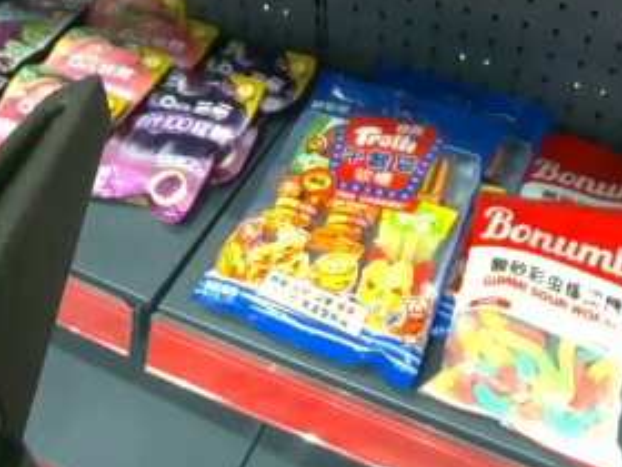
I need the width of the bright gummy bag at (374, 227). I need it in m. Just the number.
0.162
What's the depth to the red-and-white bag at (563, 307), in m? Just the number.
0.472
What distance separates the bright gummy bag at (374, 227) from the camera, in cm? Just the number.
52.0
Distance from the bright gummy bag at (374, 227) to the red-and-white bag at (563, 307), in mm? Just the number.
136
